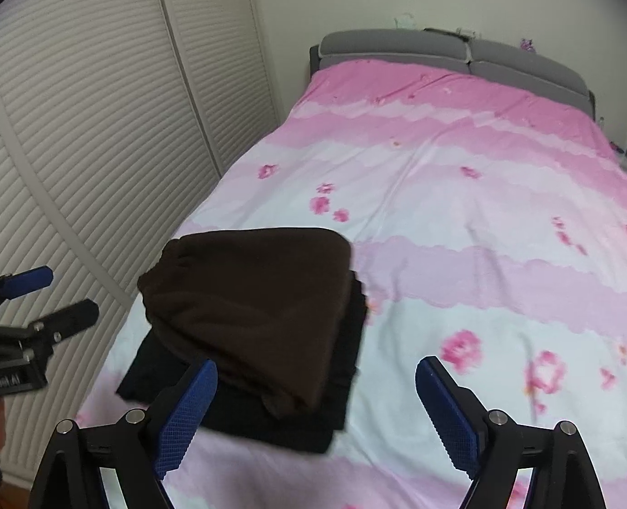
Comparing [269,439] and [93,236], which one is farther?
[93,236]

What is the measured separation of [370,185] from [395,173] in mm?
78

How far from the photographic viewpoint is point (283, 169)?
0.749 metres

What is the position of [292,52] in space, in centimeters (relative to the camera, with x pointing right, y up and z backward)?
(-15.7, 150.9, -168.7)

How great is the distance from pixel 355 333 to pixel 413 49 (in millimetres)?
1669

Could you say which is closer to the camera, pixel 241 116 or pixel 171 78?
pixel 171 78

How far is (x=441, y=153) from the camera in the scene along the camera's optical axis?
2.188 ft

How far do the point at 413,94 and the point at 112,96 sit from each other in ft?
3.995

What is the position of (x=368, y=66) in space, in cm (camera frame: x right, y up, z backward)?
(25.8, 90.9, -111.0)

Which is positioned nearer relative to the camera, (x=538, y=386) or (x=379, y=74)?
(x=538, y=386)

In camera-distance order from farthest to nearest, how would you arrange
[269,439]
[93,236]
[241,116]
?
[241,116], [93,236], [269,439]

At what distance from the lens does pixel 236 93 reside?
1.519 m

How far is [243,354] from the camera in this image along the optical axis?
22.2 cm

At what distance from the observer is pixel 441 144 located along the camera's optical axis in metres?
0.707

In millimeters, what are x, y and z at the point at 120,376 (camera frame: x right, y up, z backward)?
(-336, -202, -366)

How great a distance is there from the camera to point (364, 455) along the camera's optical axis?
0.294 meters

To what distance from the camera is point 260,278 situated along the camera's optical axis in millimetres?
295

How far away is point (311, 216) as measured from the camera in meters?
0.576

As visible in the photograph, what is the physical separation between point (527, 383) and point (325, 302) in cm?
33.6

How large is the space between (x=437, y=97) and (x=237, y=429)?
1.254 meters

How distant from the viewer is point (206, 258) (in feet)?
1.058

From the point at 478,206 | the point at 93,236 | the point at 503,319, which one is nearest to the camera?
the point at 503,319

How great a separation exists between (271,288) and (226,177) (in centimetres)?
56.3
